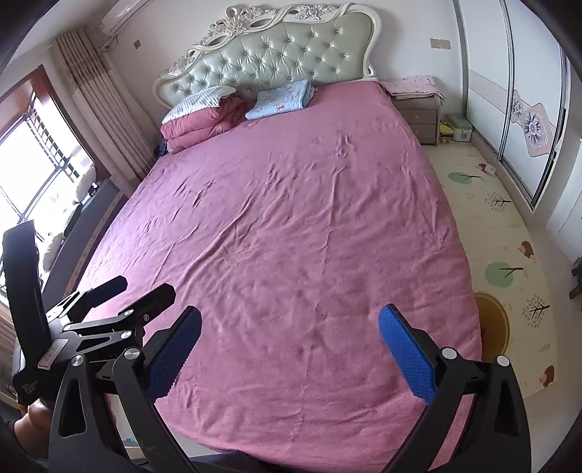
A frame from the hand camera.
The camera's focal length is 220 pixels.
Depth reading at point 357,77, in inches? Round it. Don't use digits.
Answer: fifty-three inches
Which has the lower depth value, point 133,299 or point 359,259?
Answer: point 359,259
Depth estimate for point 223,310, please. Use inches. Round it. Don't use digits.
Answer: twenty-two inches
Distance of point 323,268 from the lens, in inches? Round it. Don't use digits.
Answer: twenty-two inches
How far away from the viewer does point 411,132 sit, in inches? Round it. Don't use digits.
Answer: thirty-two inches
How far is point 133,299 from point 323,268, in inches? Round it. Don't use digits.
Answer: twenty-nine inches
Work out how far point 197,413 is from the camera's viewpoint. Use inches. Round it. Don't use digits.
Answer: sixteen inches
